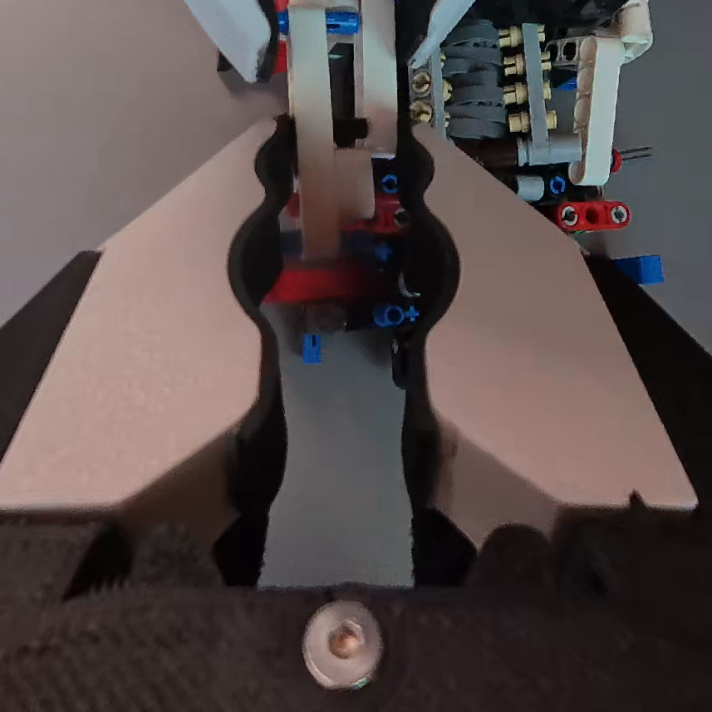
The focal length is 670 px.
What's the range from the camera to the white beam at x=331, y=123? (in inches)
5.3
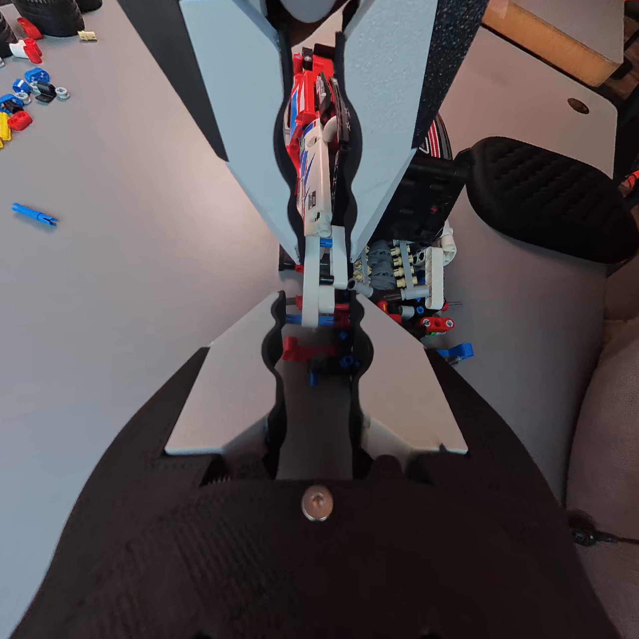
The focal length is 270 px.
What's the range from the camera to the point at x=533, y=6? (in inches)
16.5
